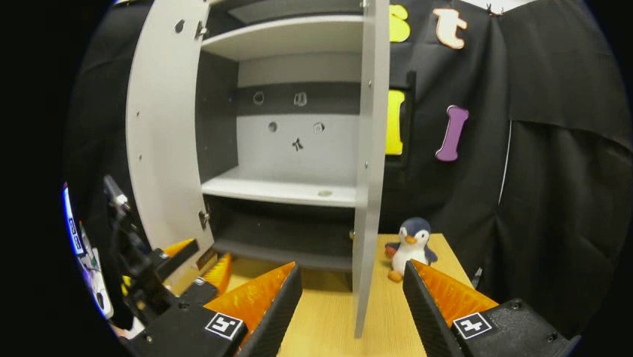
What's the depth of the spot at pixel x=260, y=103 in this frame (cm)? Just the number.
76.9
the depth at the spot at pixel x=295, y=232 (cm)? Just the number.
78.9
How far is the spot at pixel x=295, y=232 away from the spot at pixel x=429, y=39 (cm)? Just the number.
107.2
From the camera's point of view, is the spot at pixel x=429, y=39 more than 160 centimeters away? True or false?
False.
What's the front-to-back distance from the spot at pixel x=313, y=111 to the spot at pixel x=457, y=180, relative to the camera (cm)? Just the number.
28.3
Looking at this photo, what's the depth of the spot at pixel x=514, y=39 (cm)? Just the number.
71.2
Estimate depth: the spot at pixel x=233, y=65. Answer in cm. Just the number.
71.7
